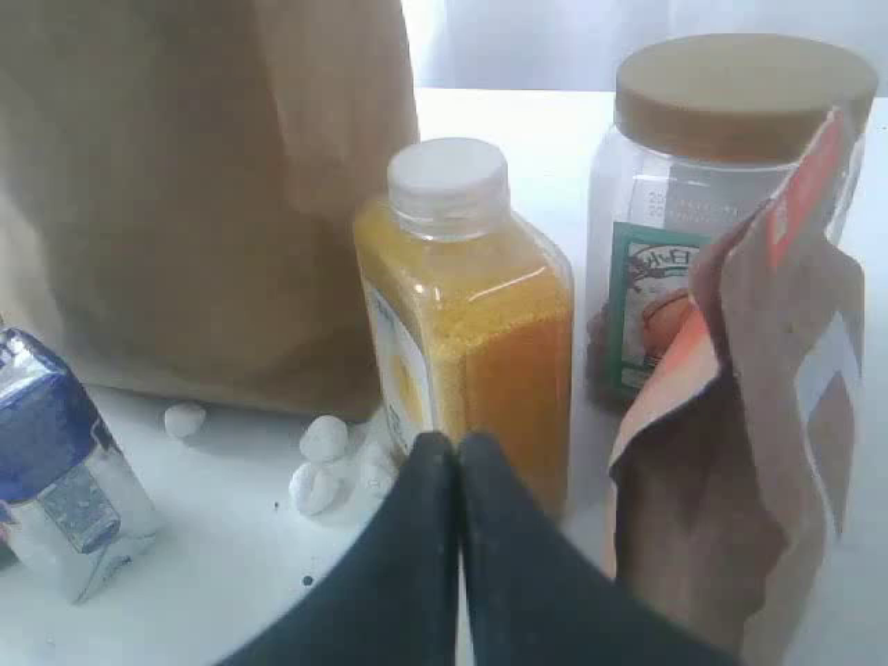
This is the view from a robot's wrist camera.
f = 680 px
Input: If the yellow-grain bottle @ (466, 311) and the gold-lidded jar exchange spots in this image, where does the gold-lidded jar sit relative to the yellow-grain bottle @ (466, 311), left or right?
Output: left
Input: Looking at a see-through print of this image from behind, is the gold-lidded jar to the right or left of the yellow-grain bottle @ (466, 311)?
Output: left
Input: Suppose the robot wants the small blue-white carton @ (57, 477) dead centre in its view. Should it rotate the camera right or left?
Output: left
